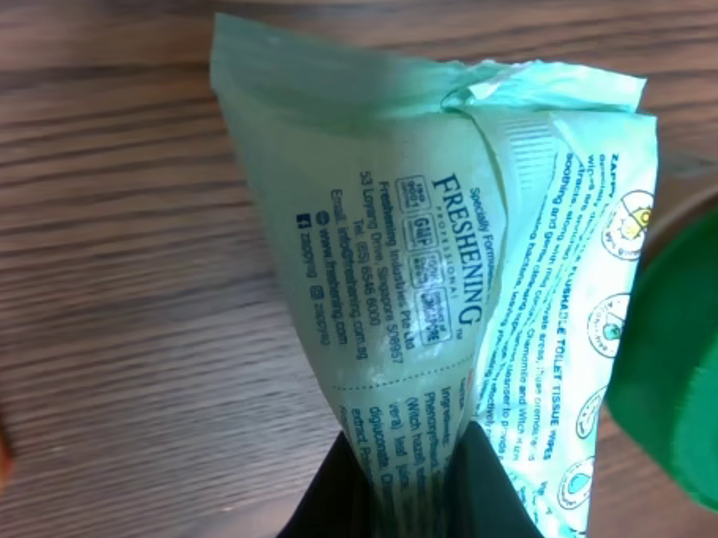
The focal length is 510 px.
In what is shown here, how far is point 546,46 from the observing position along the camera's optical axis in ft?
0.452

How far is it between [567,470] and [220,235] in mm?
105

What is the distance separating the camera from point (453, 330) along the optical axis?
64 millimetres

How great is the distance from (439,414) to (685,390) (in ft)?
0.163

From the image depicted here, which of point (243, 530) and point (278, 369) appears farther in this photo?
point (243, 530)

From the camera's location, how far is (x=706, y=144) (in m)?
0.159

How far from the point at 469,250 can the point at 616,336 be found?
0.141ft

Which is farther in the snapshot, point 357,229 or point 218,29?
point 218,29

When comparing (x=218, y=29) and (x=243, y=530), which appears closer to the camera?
(x=218, y=29)

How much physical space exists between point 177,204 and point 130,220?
0.013m

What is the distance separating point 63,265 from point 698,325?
0.149m

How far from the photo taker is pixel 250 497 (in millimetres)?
187

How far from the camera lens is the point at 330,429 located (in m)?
0.181

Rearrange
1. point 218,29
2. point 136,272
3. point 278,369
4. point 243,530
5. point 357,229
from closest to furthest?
1. point 357,229
2. point 218,29
3. point 136,272
4. point 278,369
5. point 243,530

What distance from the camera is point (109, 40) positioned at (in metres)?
0.122

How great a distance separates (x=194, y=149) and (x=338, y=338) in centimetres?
9.0

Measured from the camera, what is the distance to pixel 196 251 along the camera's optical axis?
146 millimetres

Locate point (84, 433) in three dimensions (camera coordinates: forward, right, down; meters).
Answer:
(0.164, -0.085, 0.051)

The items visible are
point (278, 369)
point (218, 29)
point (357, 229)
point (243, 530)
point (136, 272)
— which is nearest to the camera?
point (357, 229)

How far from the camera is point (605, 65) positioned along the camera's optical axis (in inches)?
5.61

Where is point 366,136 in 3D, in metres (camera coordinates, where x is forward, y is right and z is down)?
(0.063, 0.001, -0.016)

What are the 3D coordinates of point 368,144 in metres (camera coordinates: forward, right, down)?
(0.062, 0.001, -0.015)

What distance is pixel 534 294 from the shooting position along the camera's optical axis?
0.265 feet
